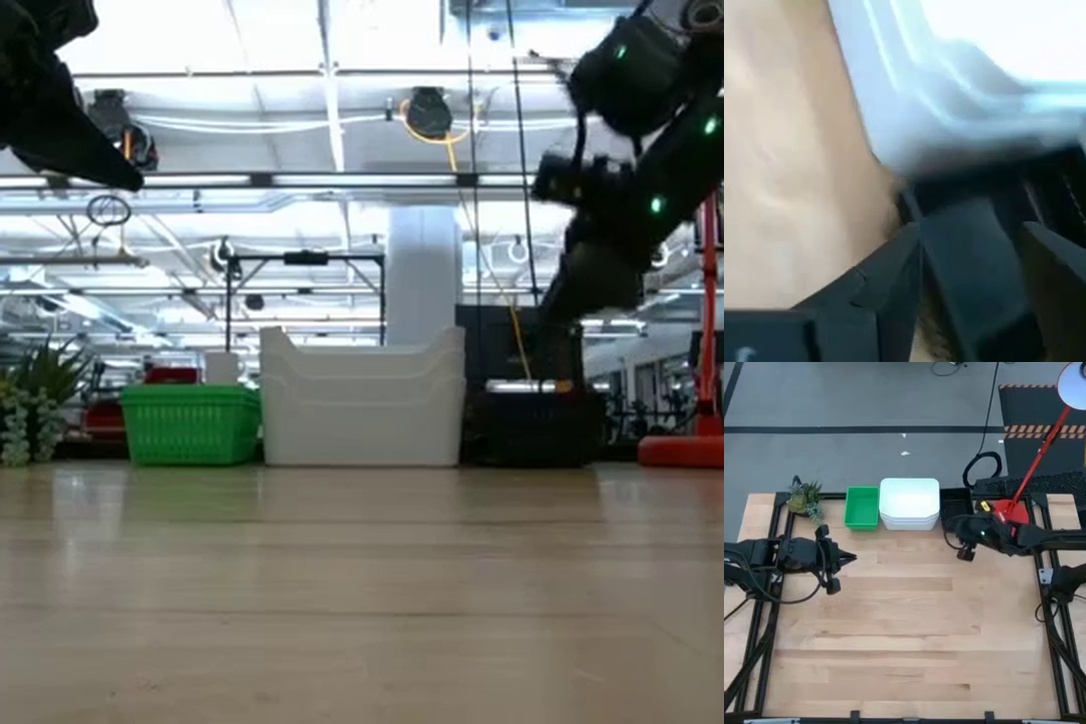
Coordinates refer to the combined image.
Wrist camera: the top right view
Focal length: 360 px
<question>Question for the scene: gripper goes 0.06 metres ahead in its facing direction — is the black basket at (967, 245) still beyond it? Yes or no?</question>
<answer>Yes.</answer>
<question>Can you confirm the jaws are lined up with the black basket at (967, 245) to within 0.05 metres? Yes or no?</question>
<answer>No.</answer>
